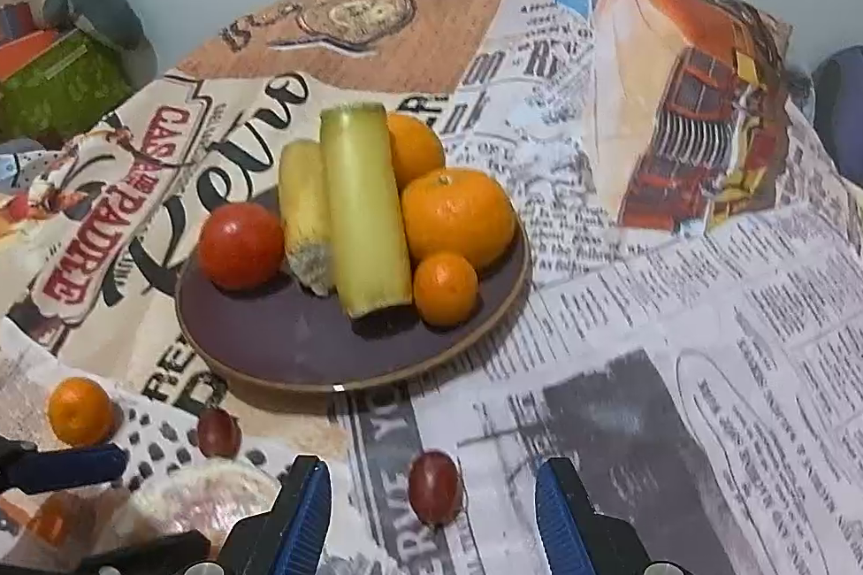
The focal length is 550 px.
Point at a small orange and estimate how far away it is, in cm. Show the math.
Position in the image: (446, 283)
Edges: (445, 252), (445, 327)
Apparent size = 327 - 252 = 75 px
Physical size ~ 3.5 cm
Depth = focal length * physical size / apparent size = 550 * 3.5 / 75 = 25.7 cm
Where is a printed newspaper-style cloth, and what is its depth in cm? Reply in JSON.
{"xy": [727, 350], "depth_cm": 23.6}
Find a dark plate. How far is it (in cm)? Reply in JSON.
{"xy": [275, 334], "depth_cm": 27.7}
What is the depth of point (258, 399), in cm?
26.2
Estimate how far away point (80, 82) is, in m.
1.230
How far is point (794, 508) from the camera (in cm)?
18.4
